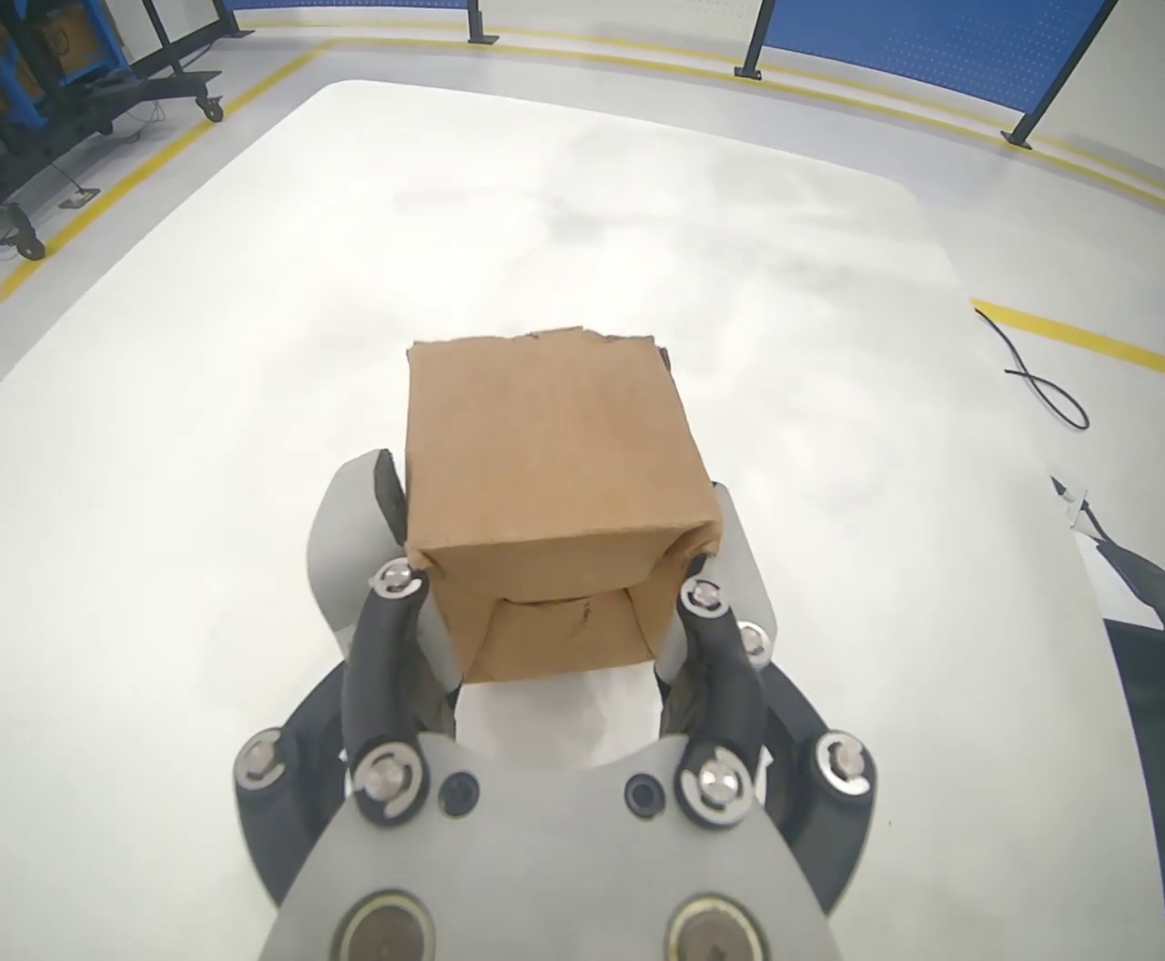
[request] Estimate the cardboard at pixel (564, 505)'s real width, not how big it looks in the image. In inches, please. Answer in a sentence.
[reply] Edge to edge, the cardboard at pixel (564, 505) spans 2.8 inches.
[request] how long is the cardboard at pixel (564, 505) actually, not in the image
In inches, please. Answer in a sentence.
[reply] From one end to the other, the cardboard at pixel (564, 505) is roughly 4.1 inches.
